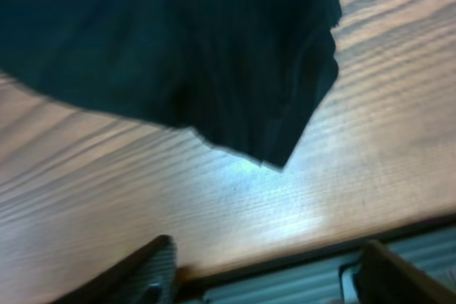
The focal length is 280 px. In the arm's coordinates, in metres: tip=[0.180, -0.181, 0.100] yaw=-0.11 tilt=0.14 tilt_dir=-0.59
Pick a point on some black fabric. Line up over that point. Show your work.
Black fabric: at (219, 66)
Spot straight below the gripper: (249, 127)
Offset right in the image ≈ -0.017 m
Offset up in the image ≈ 0.040 m
Image right, in the arm's axes = (cos(yaw), sin(yaw)) = (cos(-0.11), sin(-0.11)) = (0.994, -0.110)
Image up, in the arm's axes = (-sin(yaw), cos(yaw)) = (0.110, 0.994)
Move = offset right · image right + offset up · image up = -0.017 · (0.994, -0.110) + 0.040 · (0.110, 0.994) = (-0.012, 0.042) m
Target = tip + move = (0.180, -0.181) + (-0.012, 0.042) = (0.168, -0.139) m
Distance to move = √((-0.012)² + 0.042²) = 0.044 m
Lined up already (within 0.02 m)? 0.044 ≥ 0.02, so no
